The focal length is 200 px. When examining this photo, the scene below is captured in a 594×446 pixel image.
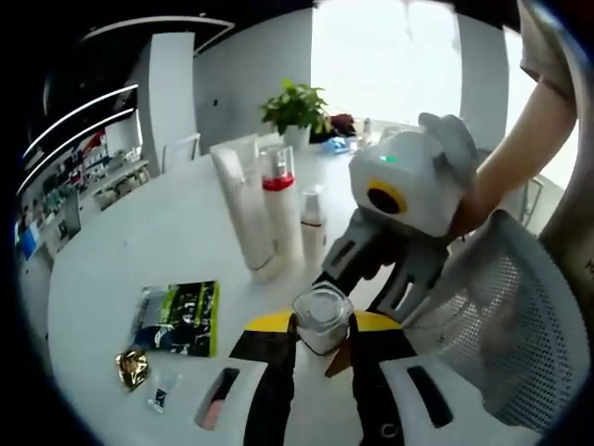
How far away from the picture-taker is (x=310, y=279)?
0.267 metres

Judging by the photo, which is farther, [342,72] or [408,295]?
[342,72]

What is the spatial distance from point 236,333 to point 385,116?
7.603 ft

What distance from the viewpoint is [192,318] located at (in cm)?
20.0

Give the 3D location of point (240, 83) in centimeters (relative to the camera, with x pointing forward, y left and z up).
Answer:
(204.7, 105.6, 203.4)

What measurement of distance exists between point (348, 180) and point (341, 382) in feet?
1.689

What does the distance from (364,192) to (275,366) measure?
0.107m

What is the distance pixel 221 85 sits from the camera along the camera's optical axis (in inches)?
82.30

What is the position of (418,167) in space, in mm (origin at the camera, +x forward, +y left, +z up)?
(89, -53, 32)

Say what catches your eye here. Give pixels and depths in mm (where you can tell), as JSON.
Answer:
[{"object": "green packet", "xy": [176, 318], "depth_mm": 194}, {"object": "potted plant", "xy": [295, 107], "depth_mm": 808}, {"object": "white table", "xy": [139, 251]}, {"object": "small clear-capped bottle", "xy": [323, 314]}, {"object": "white tube", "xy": [243, 209], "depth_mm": 190}, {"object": "small white bottle", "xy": [313, 228], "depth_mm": 233}]

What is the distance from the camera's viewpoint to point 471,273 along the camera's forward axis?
16.3 cm

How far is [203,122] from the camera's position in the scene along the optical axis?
8.078ft

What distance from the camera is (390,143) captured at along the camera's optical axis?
0.103m

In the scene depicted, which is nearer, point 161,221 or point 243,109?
point 161,221

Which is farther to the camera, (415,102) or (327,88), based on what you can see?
(327,88)

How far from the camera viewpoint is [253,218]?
20.5 cm

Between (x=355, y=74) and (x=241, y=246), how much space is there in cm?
235.6

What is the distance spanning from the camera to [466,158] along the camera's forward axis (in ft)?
0.262
